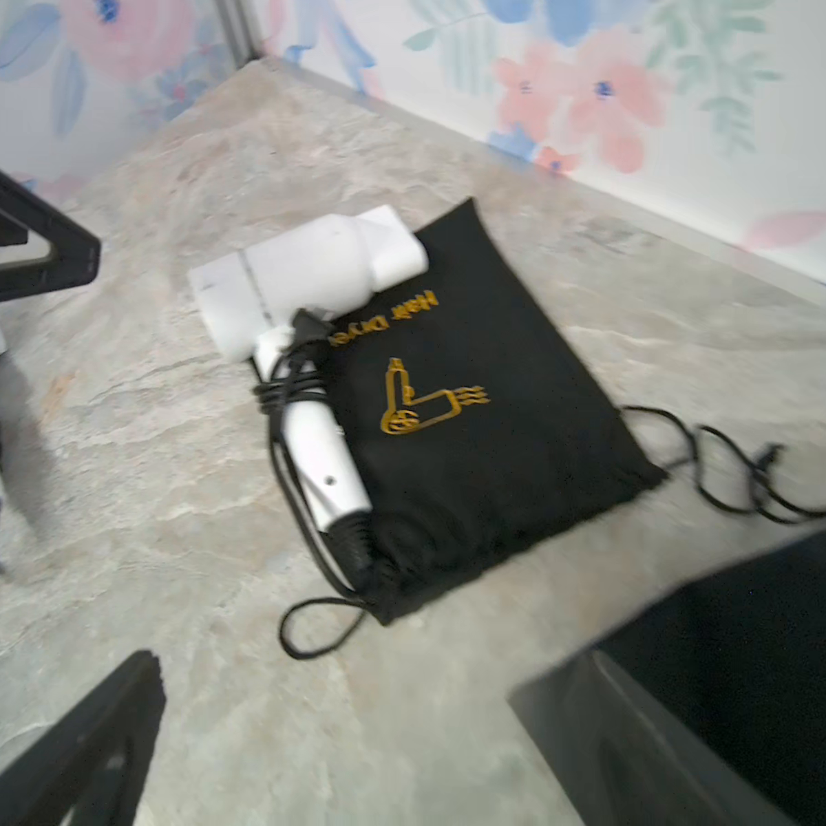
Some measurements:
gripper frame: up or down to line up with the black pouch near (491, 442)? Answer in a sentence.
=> For pointing at the black pouch near (491, 442), the required vertical shift in gripper coordinates is down.
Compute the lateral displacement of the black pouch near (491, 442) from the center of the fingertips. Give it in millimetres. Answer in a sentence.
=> Laterally, the black pouch near (491, 442) lies away from the gripper tips by 71 mm to the right.
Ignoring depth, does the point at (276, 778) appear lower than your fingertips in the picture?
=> Yes.
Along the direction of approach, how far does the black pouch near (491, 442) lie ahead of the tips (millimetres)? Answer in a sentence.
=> Projected onto the approach axis, the distance from the fingertips to the black pouch near (491, 442) comes to 186 mm.
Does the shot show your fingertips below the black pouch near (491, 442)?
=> Yes.
